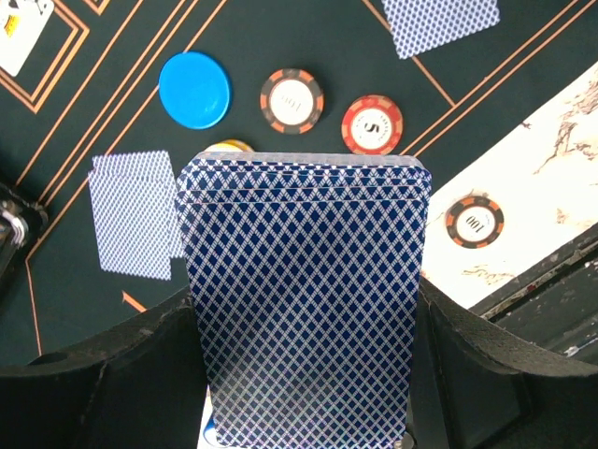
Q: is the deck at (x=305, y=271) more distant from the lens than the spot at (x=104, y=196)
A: nope
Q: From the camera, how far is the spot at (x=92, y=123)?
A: 312 mm
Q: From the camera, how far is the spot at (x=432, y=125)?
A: 267 mm
